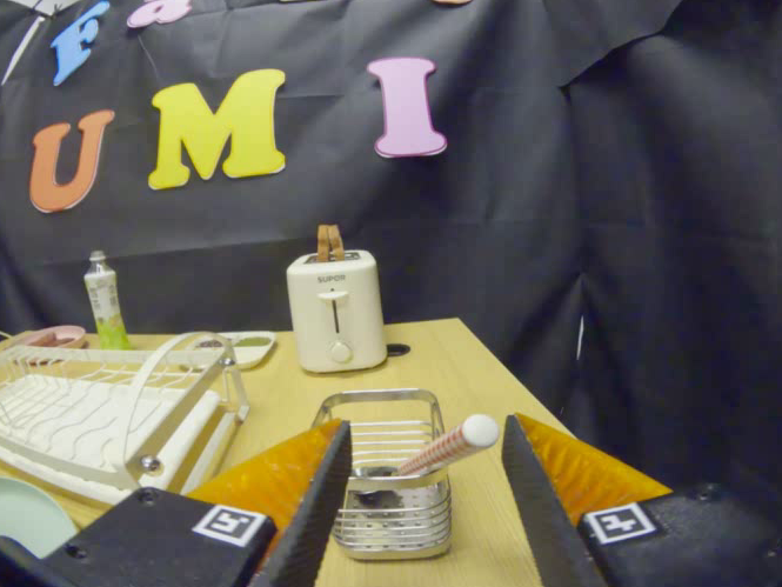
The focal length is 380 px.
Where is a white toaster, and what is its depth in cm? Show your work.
Pixel: (333, 287)
Edges: (292, 317), (380, 306)
Apparent size = sqrt((380 - 292)**2 + (317 - 306)**2) = 89 px
Actual size ~ 11.6 cm
Distance = focal length * actual size / apparent size = 380 * 11.6 / 89 = 49.5 cm
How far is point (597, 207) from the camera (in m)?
0.793
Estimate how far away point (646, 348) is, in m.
0.634
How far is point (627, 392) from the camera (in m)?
0.682
